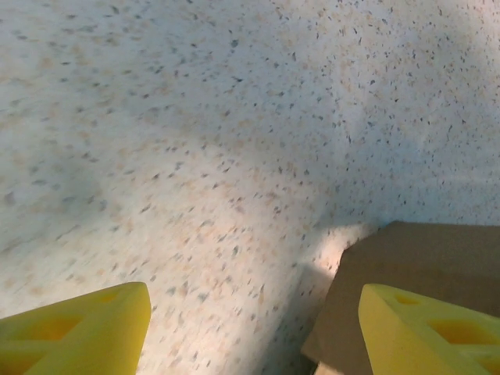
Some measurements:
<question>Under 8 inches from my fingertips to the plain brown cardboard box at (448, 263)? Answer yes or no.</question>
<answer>Yes</answer>
